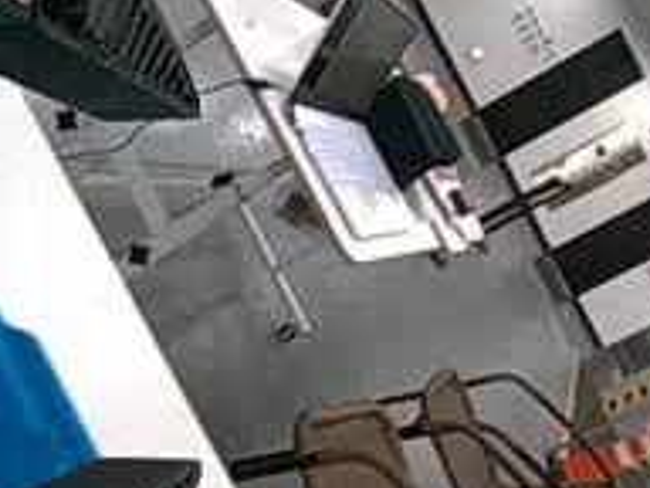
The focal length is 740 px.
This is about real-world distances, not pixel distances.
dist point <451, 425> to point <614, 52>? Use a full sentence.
In the real scene, point <451, 425> and point <614, 52> are separated by 26.2 feet, point to point.
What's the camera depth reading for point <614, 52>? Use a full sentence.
From the viewpoint of this photo, point <614, 52> is 27.7 feet away.
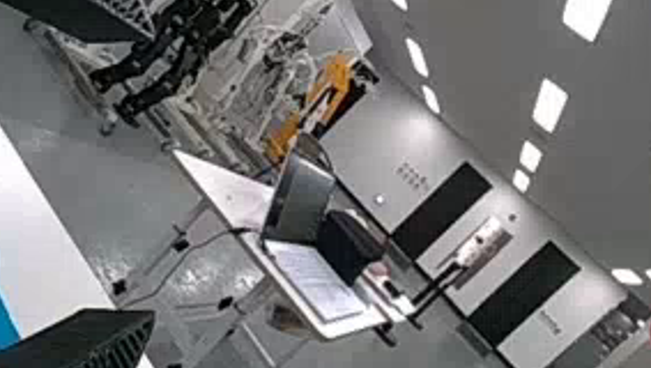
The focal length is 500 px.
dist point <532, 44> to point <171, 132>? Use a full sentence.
In the real scene, point <532, 44> and point <171, 132> are separated by 10.3 feet, point to point.
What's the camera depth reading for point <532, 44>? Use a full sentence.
From the viewpoint of this photo, point <532, 44> is 14.1 feet away.
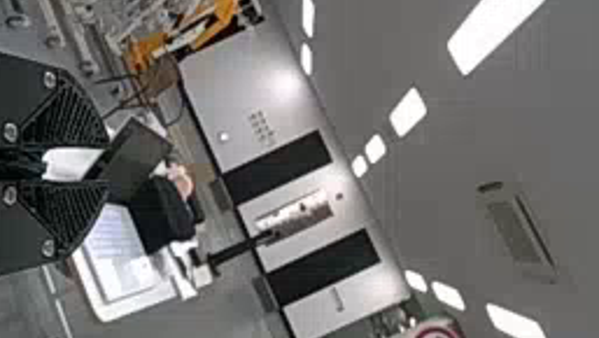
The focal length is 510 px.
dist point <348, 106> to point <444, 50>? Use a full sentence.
In the real scene, point <348, 106> and point <444, 50> are separated by 12.3 feet, point to point.
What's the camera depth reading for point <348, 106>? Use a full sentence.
From the viewpoint of this photo, point <348, 106> is 25.3 feet away.
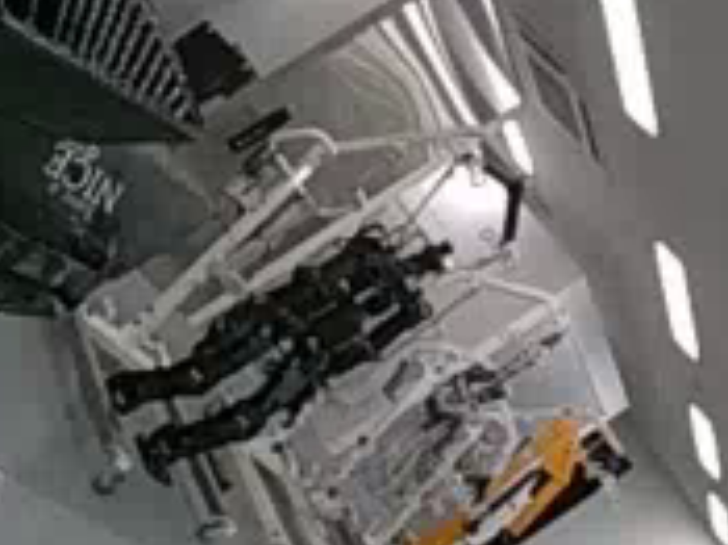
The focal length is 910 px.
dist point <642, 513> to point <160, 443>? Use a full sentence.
In the real scene, point <642, 513> and point <160, 443> are separated by 20.0 feet, point to point.
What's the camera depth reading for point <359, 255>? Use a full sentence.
From the viewpoint of this photo, point <359, 255> is 10.9 feet away.
